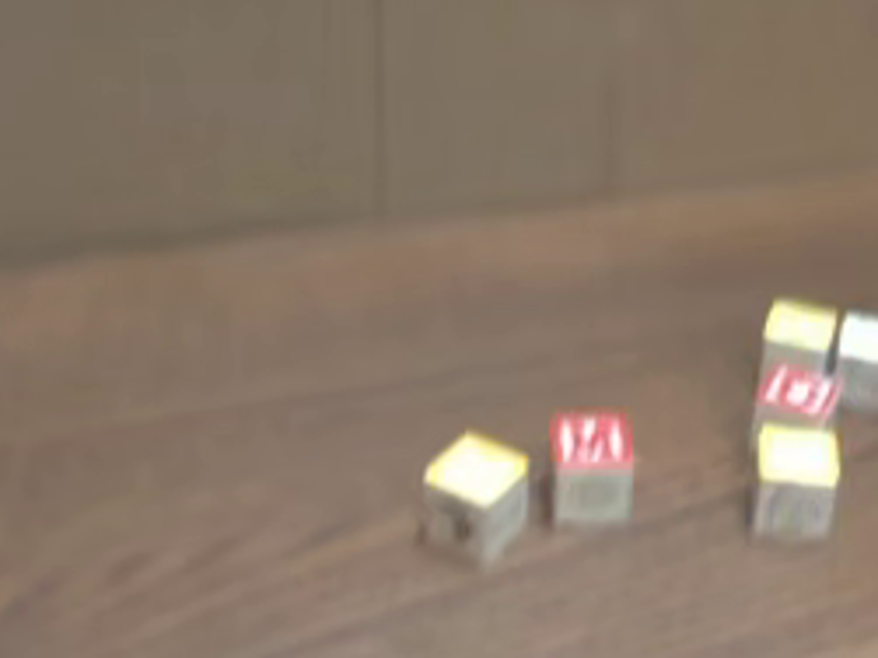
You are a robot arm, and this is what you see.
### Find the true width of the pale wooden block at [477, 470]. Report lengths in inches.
1.5 in wide.

